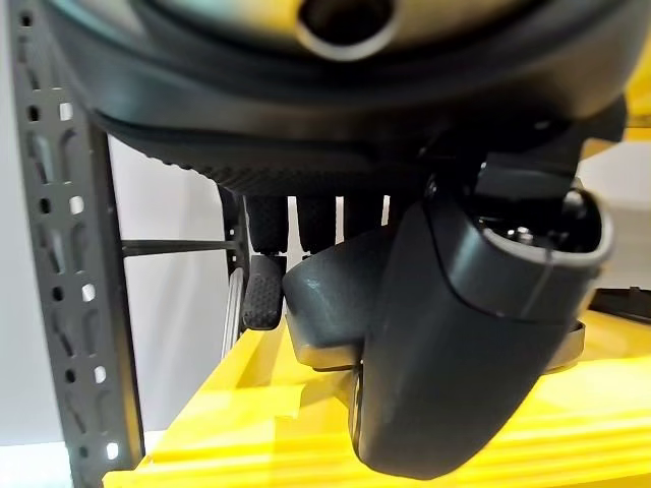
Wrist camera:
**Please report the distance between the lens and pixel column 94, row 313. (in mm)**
Around 264 millimetres.

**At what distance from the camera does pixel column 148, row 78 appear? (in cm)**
Around 4.9 centimetres.

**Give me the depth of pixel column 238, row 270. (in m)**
Around 0.663 metres.

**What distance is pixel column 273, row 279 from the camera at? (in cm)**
Around 13.3 centimetres.

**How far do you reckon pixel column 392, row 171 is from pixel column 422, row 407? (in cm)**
Around 5.9 centimetres.

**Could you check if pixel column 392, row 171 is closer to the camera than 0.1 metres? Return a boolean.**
True

